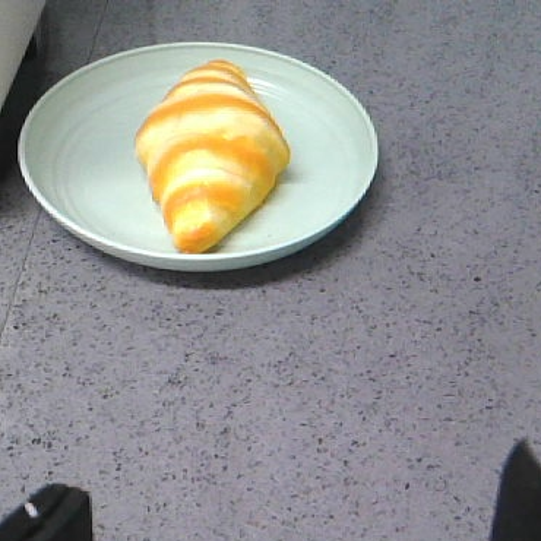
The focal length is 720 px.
- the bread @ (x=212, y=149) how wide
Measure in millimetres. Answer in JSON.
- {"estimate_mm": 74}
